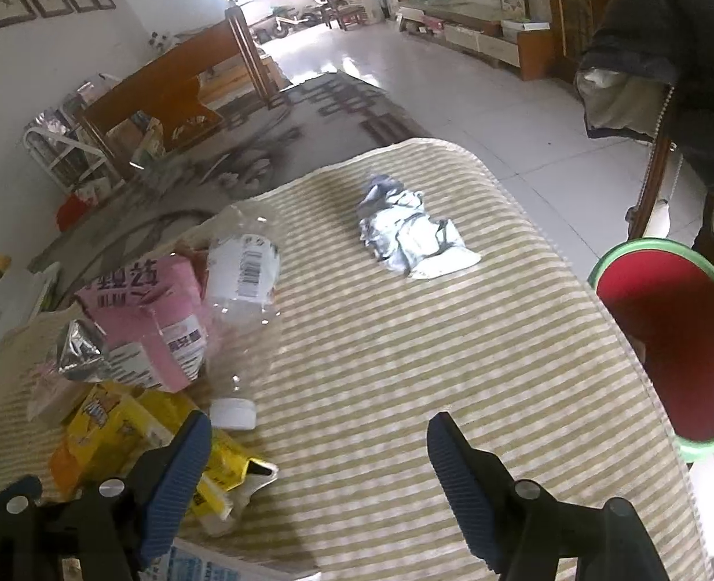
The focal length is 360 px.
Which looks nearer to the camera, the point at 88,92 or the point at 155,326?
the point at 155,326

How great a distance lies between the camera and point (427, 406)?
20.6 cm

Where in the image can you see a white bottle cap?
(234, 414)

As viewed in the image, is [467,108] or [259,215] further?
[467,108]

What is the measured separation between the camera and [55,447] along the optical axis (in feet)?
0.85

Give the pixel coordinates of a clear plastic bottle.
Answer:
(242, 296)

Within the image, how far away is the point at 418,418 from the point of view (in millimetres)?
203

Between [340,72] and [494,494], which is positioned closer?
[494,494]

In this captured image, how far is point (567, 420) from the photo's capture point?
0.17m

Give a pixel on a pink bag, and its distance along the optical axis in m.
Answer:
(150,318), 0.178 m

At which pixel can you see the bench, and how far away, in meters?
[154, 91], 0.570 meters

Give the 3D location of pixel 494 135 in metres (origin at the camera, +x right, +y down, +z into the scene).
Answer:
(0.708, -0.791, 1.599)

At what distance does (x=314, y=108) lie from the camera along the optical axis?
20.12 inches

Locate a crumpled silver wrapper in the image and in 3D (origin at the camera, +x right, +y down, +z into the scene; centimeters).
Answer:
(410,232), at (3.5, -3.8, 22.8)

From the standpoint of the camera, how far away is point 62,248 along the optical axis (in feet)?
1.85

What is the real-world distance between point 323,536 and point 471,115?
206.1cm

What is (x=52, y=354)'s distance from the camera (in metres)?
0.33

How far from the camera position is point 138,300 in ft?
0.57

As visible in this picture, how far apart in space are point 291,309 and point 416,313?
0.10 metres

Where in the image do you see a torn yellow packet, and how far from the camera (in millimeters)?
[225,475], 184 millimeters

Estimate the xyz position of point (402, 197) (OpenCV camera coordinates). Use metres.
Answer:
(0.031, -0.062, 0.232)

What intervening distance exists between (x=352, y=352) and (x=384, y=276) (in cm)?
6.6

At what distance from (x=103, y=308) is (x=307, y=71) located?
3507 millimetres
